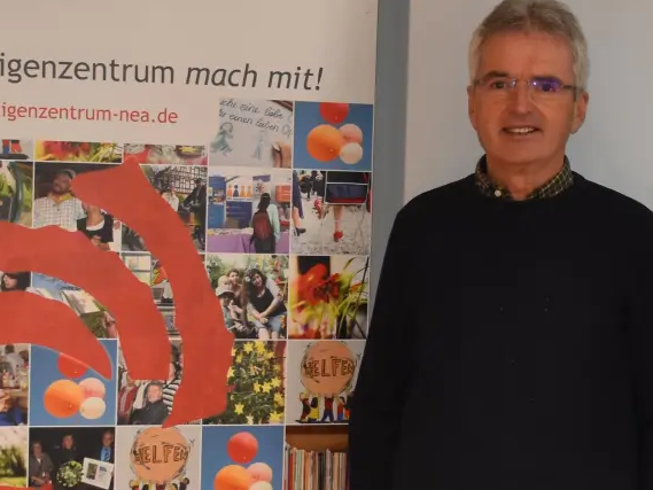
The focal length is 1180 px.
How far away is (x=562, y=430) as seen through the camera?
1947 mm

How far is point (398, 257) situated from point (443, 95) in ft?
1.74

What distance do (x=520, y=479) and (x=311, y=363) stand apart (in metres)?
0.73

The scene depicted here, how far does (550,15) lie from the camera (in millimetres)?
2086

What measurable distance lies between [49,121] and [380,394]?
942 millimetres

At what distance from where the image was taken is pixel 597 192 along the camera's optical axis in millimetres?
2092

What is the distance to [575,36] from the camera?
6.85 ft

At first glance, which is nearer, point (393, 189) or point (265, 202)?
point (265, 202)

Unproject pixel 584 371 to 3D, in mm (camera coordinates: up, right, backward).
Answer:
(-215, 439, -1968)

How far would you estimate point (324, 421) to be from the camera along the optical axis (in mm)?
2560

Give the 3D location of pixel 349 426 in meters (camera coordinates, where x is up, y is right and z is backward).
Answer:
(-0.35, 0.05, -2.27)

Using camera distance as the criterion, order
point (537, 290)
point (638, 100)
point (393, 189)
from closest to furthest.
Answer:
point (537, 290)
point (638, 100)
point (393, 189)

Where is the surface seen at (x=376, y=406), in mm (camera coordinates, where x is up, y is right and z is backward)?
(-292, 93, -2128)

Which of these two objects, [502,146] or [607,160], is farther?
[607,160]

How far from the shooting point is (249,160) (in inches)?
101

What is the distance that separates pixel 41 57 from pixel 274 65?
47 cm

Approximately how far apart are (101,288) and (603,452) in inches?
44.4

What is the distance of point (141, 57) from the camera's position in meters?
2.56

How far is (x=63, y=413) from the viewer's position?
99.7 inches

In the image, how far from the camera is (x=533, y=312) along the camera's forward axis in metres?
1.99

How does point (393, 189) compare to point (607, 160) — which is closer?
point (607, 160)

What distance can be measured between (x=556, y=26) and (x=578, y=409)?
0.67m

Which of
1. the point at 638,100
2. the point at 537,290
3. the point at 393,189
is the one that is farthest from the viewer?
the point at 393,189
